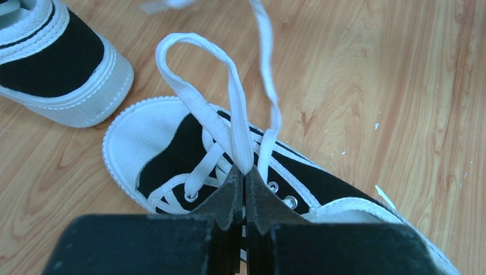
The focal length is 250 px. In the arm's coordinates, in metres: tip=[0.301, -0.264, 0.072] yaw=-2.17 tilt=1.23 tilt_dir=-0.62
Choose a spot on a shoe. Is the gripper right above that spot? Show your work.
Shoe: at (66, 74)
Where the gripper would land: (245, 168)
Gap right in the image ≈ -0.119 m
Gap up in the image ≈ 0.061 m
Image right, in the arm's axes = (cos(yaw), sin(yaw)) = (cos(-2.17), sin(-2.17)) = (-0.564, -0.826)
Image up, in the arm's axes = (-sin(yaw), cos(yaw)) = (0.826, -0.564)
Move = gap right × image right + gap up × image up = -0.119 × (-0.564, -0.826) + 0.061 × (0.826, -0.564) = (0.118, 0.064) m
New position = tip + move = (0.301, -0.264) + (0.118, 0.064) = (0.419, -0.200) m
Distance to move = √(0.118² + 0.064²) = 0.134 m
Lined up (within 0.02 m)? 0.134 ≥ 0.02, so no
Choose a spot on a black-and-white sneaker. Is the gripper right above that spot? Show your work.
Black-and-white sneaker: at (176, 140)
Where the gripper would land: (245, 168)
Gap right in the image ≈ -0.048 m
Gap up in the image ≈ 0.024 m
Image right, in the arm's axes = (cos(yaw), sin(yaw)) = (cos(-2.17), sin(-2.17)) = (-0.564, -0.826)
Image up, in the arm's axes = (-sin(yaw), cos(yaw)) = (0.826, -0.564)
Move = gap right × image right + gap up × image up = -0.048 × (-0.564, -0.826) + 0.024 × (0.826, -0.564) = (0.047, 0.026) m
New position = tip + move = (0.301, -0.264) + (0.047, 0.026) = (0.348, -0.238) m
Distance to move = √(0.047² + 0.026²) = 0.054 m
Lined up (within 0.02 m)? 0.054 ≥ 0.02, so no
